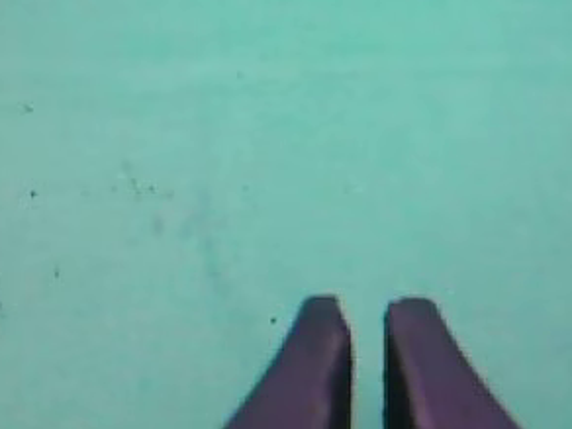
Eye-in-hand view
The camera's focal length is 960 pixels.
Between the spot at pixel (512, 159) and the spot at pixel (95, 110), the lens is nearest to the spot at pixel (512, 159).
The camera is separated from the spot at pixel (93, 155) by 38.0 centimetres.
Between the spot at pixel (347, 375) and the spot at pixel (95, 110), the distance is 31.1 centimetres.
